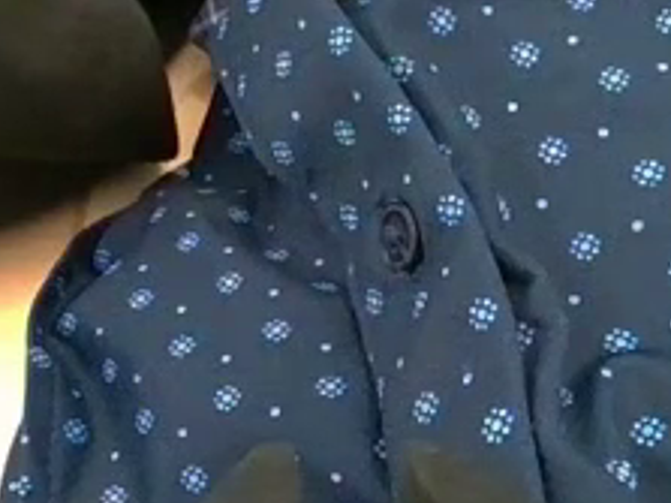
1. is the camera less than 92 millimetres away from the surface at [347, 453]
No
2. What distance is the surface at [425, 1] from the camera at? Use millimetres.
It's about 186 millimetres away.
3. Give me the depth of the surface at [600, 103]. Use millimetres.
170 millimetres or so.
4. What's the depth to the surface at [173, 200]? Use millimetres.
Roughly 207 millimetres from the viewpoint.
